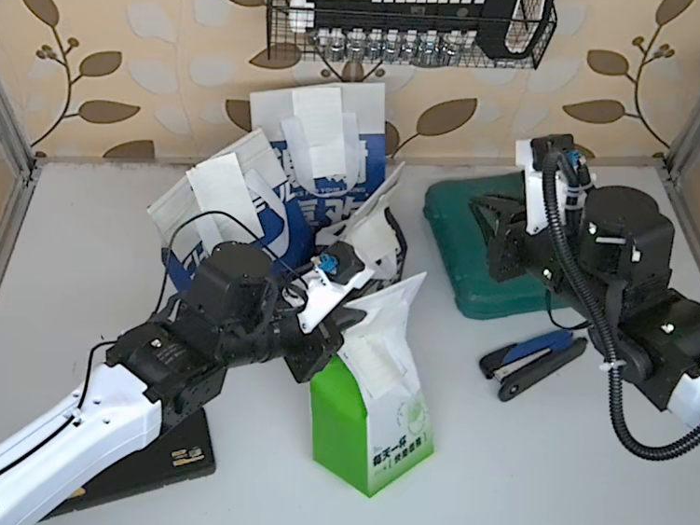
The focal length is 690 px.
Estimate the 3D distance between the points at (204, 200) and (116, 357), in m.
0.353
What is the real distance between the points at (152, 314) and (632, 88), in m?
0.915
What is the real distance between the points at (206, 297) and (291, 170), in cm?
46.1
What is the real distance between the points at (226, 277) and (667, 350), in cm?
35.5
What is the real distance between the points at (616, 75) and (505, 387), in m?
0.557
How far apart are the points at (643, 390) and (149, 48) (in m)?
0.849
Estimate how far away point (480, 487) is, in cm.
88.3
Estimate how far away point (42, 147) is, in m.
1.252
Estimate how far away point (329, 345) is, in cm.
65.9
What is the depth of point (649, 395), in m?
0.562
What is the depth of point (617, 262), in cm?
56.1
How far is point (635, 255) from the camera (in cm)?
52.5
